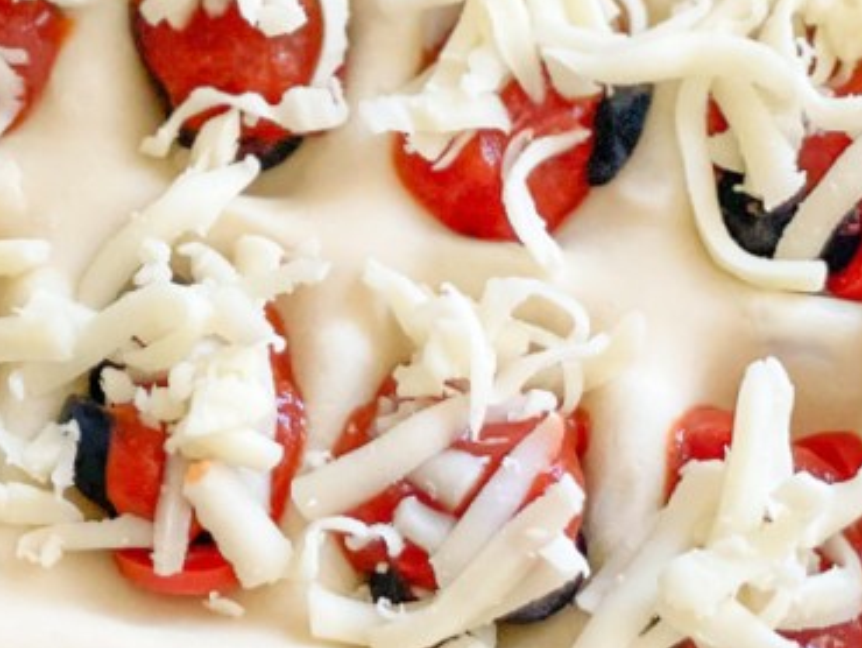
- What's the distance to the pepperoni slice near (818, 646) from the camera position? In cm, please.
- About 36.9 centimeters.
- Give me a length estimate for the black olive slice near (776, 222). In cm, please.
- About 1.7 centimeters.
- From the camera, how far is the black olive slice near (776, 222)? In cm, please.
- About 38.6 centimeters.
